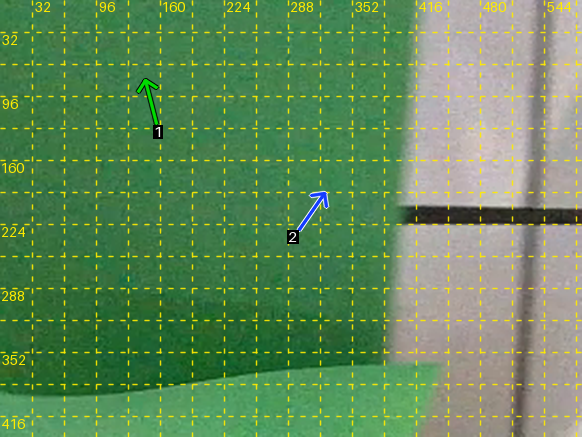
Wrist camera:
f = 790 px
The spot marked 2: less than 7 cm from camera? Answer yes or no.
No.
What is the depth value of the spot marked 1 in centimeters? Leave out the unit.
12.6
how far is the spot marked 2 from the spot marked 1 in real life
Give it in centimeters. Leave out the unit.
4.2
